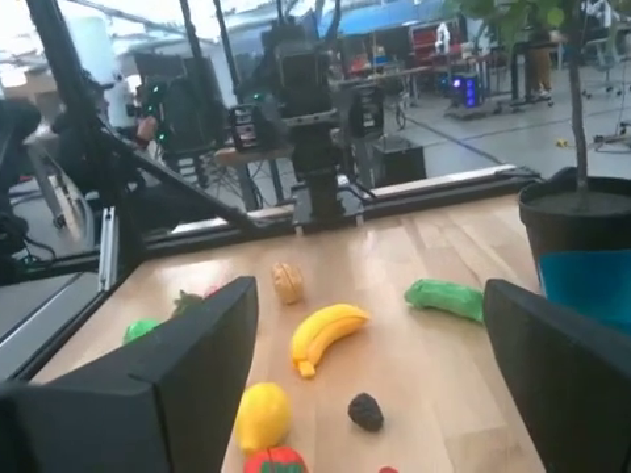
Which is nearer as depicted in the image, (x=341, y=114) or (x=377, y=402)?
(x=377, y=402)

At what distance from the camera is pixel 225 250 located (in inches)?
30.17

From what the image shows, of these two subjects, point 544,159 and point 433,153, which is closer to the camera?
point 544,159

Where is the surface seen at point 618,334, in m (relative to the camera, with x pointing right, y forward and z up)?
(0.054, 0.073, -0.017)

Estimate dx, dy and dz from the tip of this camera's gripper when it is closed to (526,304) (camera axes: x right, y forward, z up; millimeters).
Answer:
(29, -21, 4)

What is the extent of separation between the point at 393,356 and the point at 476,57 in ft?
16.84

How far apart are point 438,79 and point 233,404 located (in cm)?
518.0

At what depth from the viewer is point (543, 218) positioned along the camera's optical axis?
0.39 m

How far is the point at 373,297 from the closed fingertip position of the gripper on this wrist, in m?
0.41

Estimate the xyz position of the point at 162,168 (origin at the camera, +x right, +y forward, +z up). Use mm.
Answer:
(-263, 746, 117)

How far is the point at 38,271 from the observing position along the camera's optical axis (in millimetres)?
816

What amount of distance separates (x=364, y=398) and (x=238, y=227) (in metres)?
0.51

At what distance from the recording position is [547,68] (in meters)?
4.91

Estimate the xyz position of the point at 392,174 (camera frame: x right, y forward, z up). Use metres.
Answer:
(0.464, 2.557, 0.376)

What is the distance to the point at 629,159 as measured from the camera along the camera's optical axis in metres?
3.37

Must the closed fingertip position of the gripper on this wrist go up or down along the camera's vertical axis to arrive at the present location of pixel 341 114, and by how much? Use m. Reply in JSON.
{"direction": "up", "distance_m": 0.158}

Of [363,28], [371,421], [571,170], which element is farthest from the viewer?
[363,28]

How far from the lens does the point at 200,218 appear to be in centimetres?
87.6

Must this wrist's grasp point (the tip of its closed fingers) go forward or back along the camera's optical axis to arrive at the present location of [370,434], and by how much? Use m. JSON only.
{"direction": "forward", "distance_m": 0.212}

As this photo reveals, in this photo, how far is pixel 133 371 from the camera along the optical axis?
0.197 ft

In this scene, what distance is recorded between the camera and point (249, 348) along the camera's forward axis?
0.314ft

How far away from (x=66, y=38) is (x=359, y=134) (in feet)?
1.69

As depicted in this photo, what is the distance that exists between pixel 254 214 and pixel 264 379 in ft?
1.61

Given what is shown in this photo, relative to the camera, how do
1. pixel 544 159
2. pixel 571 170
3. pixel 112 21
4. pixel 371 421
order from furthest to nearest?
1. pixel 544 159
2. pixel 112 21
3. pixel 571 170
4. pixel 371 421

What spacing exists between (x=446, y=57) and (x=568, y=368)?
5.23 metres

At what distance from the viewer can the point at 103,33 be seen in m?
2.87

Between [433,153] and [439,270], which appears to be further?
[433,153]
